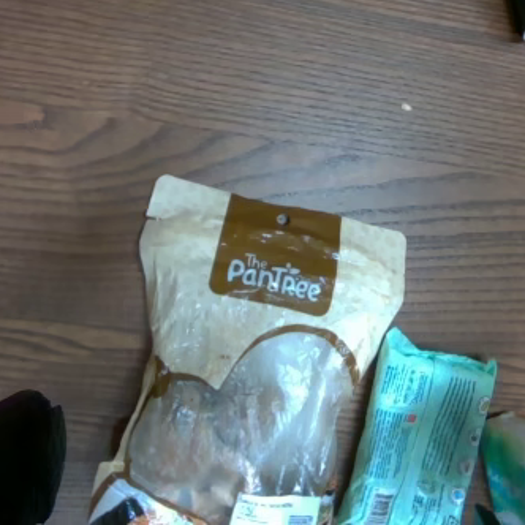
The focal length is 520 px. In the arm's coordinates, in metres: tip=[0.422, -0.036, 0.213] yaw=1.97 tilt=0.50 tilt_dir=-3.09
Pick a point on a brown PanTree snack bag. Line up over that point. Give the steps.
Brown PanTree snack bag: pixel (277, 279)
Spot straight below the gripper: (236, 307)
Offset right in the image ~ 0.023 m
Offset up in the image ~ 0.015 m
Image right, in the arm's axes = (cos(yaw), sin(yaw)) = (cos(1.97), sin(1.97)) = (-0.389, 0.921)
Image up, in the arm's axes = (-sin(yaw), cos(yaw)) = (-0.921, -0.389)
Move = offset right * image right + offset up * image up = 0.023 * (-0.389, 0.921) + 0.015 * (-0.921, -0.389) = (-0.023, 0.015) m
New position = tip + move = (0.422, -0.036) + (-0.023, 0.015) = (0.399, -0.021) m
Length of the move = sqrt((-0.023)**2 + 0.015**2) = 0.027 m
Lined up before moving (within 0.02 m)? 0.027 >= 0.02, so no
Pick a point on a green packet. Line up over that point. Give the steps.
Green packet: pixel (432, 391)
Spot straight below the gripper: (236, 307)
Offset right in the image ~ 0.116 m
Offset up in the image ~ -0.051 m
Image right, in the arm's axes = (cos(yaw), sin(yaw)) = (cos(1.97), sin(1.97)) = (-0.389, 0.921)
Image up, in the arm's axes = (-sin(yaw), cos(yaw)) = (-0.921, -0.389)
Move = offset right * image right + offset up * image up = 0.116 * (-0.389, 0.921) + (-0.051) * (-0.921, -0.389) = (0.002, 0.127) m
New position = tip + move = (0.422, -0.036) + (0.002, 0.127) = (0.424, 0.091) m
Length of the move = sqrt(0.002**2 + 0.127**2) = 0.127 m
Lined up before moving (within 0.02 m)? 0.127 >= 0.02, so no
